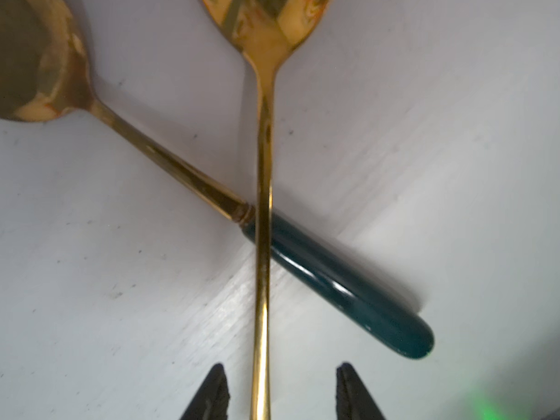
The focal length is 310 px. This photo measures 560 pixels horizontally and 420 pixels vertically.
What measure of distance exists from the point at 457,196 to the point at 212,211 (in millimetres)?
82

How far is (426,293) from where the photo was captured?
0.121 metres

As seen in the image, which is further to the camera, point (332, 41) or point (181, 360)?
point (181, 360)

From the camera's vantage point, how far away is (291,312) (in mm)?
120

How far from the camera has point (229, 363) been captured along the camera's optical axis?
12.8 cm

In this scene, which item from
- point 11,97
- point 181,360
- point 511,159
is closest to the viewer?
point 11,97

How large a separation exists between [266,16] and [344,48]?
0.080 feet

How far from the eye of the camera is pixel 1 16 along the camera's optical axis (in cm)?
7.0

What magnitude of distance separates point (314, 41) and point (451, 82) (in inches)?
1.65

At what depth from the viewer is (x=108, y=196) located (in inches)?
3.76

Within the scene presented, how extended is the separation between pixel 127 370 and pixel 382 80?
0.136 m

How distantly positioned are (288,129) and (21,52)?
0.069 metres

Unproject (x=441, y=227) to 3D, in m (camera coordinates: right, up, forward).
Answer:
(0.056, -0.005, 0.109)

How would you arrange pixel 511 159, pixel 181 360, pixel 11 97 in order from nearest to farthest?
pixel 11 97 → pixel 511 159 → pixel 181 360

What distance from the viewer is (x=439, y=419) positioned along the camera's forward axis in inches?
6.03

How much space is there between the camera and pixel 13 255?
0.101 meters

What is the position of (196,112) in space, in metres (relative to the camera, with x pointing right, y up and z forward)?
(-0.024, 0.026, 0.088)

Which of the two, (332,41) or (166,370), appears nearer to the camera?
(332,41)

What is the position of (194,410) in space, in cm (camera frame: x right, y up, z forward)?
(-2.1, -4.6, 7.6)

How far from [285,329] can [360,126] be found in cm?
7.7

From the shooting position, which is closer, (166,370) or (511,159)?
(511,159)

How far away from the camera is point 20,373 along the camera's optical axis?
0.121 m

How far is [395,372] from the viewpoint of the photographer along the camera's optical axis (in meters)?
0.138
